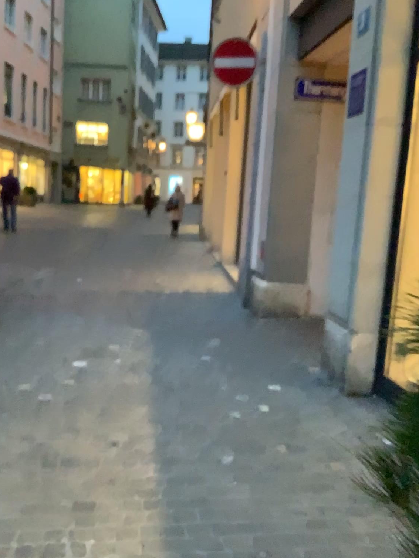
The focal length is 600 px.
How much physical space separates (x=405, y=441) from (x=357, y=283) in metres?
3.36

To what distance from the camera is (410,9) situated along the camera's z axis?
3.71 meters

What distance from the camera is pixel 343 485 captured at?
2.73 meters

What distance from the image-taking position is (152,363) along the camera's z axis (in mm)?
4378

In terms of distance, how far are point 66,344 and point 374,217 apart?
2549 millimetres

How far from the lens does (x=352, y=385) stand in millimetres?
3727

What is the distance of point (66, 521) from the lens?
2294mm

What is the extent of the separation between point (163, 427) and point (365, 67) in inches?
100

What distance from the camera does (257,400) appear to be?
148 inches

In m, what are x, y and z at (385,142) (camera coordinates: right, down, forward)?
(1.10, -0.85, 3.78)

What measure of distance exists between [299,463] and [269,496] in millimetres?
385

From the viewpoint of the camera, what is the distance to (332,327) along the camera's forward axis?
14.5ft

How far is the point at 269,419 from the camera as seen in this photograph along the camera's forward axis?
3450 mm

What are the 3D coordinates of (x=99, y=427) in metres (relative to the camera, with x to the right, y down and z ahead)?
(-0.60, 0.81, 3.22)

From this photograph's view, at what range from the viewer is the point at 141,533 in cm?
224

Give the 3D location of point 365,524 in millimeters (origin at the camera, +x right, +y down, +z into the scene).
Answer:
(621, 976, 2367)
